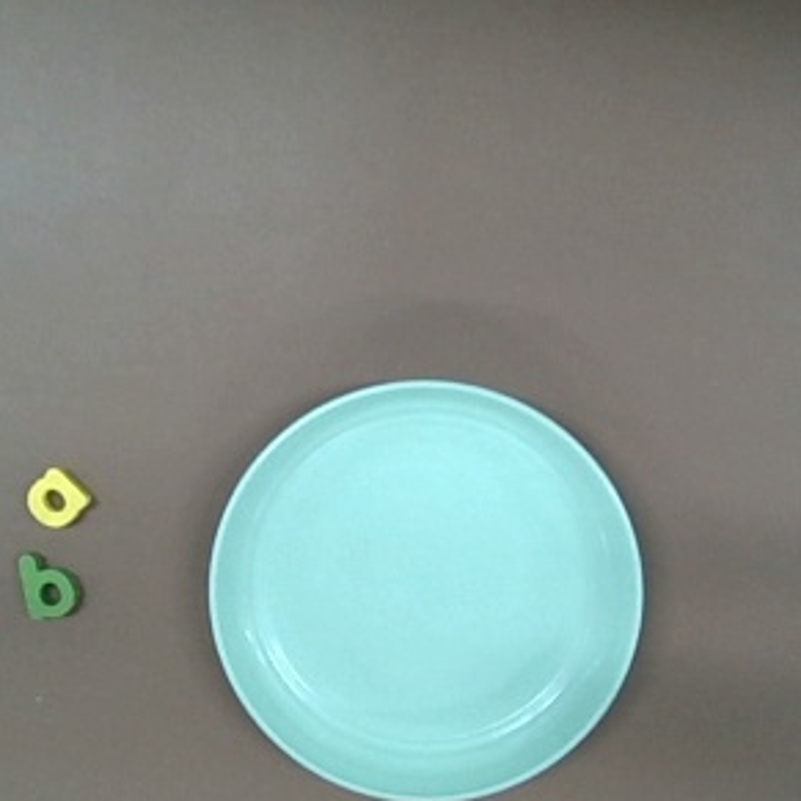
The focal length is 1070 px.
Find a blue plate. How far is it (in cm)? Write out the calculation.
Position in the image: (428, 560)
Endpoints: (210, 593), (642, 593)
Size in pixels = 642 - 210 = 432 px
Physical size: about 19.9 cm
Distance from the camera = focal length * physical size / size in pixels = 1070 * 19.9 / 432 = 49.3 cm
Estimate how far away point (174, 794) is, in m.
0.531
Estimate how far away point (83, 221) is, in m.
0.498
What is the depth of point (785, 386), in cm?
49.9
